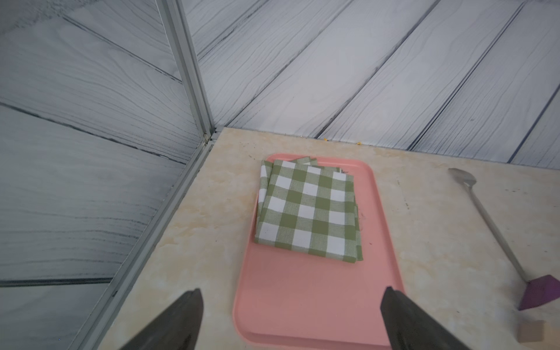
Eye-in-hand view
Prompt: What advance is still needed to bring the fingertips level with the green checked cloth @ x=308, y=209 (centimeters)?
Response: 19.6

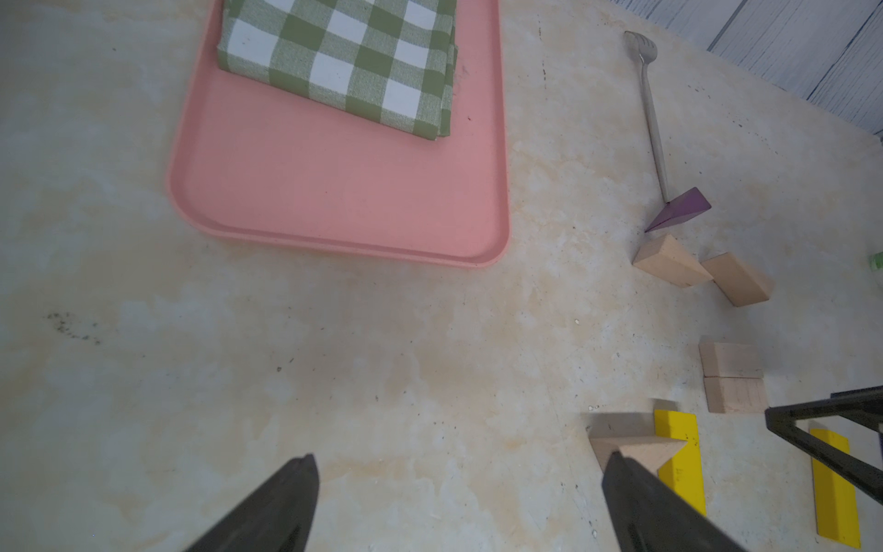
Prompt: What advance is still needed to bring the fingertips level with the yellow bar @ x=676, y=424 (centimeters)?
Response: 10.7

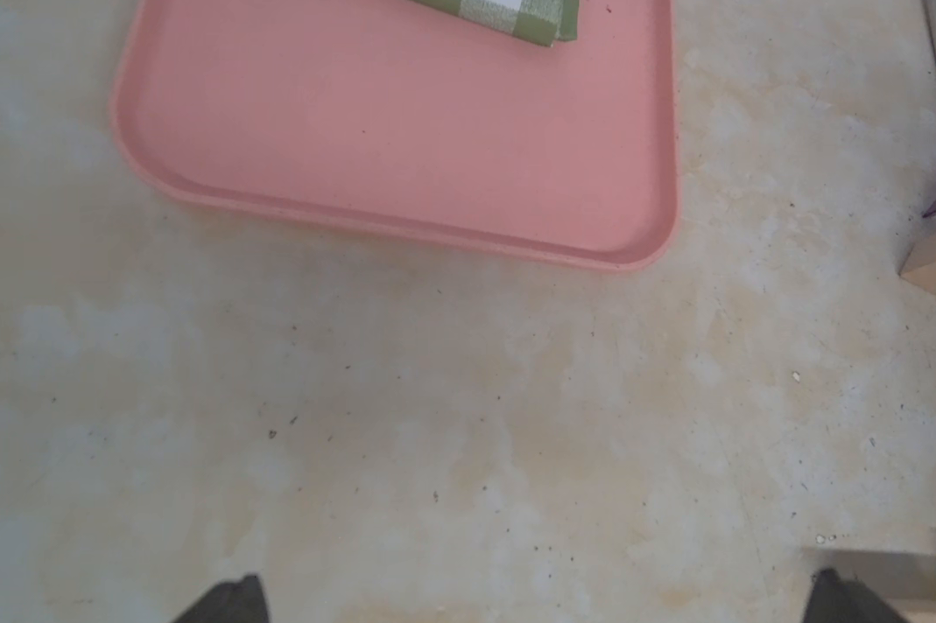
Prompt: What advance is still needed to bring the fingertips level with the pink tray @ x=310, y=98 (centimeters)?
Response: 17.2

